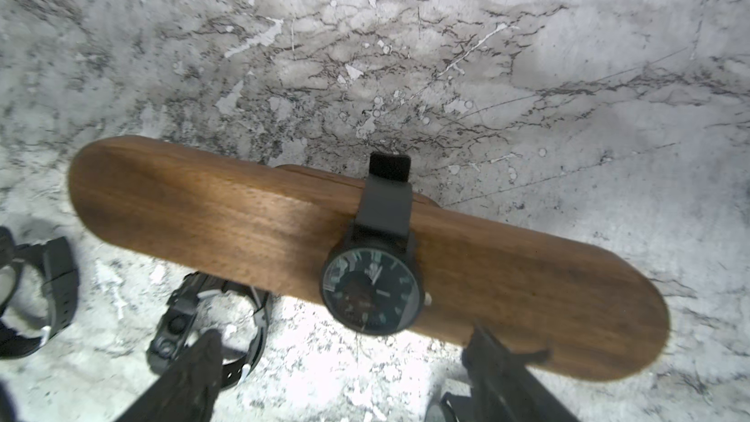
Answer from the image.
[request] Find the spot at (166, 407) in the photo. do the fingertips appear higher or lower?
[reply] higher
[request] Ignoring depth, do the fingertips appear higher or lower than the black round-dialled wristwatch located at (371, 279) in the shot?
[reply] lower
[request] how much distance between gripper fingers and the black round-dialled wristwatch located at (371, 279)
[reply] 2.7 cm
